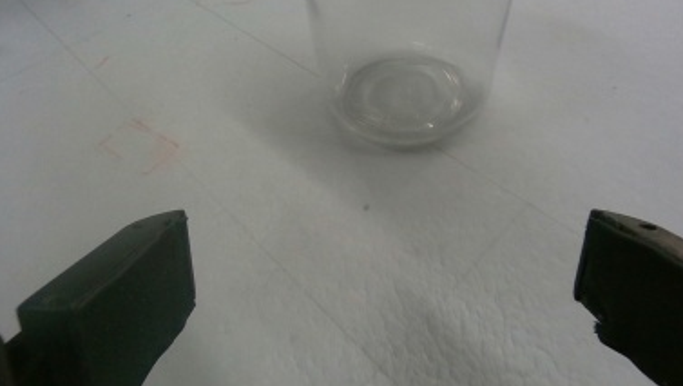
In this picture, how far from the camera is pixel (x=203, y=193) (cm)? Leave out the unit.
19.1
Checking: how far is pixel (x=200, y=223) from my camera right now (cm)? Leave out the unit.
18.1
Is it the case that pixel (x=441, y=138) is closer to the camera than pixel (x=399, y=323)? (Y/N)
N
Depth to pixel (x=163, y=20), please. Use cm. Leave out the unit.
29.1
